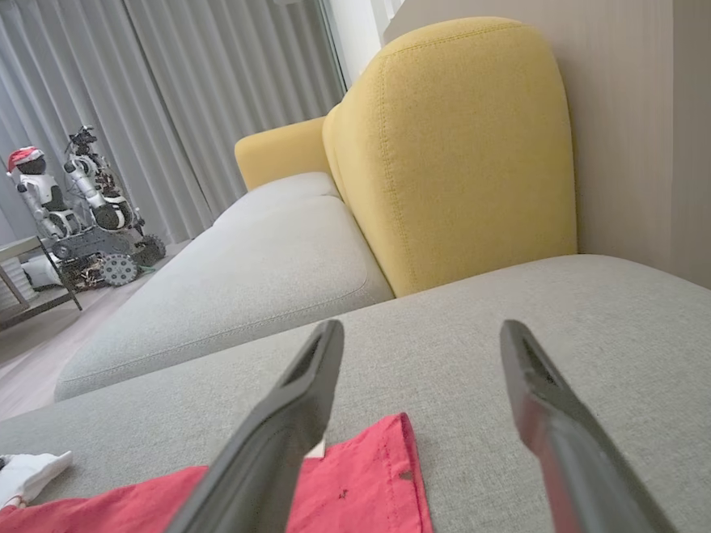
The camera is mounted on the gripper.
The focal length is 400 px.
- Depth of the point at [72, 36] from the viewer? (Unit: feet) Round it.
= 11
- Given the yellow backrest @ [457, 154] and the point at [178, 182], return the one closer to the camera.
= yellow backrest @ [457, 154]
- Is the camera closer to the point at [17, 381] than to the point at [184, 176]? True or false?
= True
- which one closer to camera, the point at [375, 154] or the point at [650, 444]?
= point at [650, 444]
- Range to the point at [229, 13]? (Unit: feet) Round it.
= 11
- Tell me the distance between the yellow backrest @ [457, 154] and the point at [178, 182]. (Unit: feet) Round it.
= 12
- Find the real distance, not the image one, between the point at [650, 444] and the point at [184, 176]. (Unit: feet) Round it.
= 13
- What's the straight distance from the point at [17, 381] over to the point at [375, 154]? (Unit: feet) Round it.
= 6
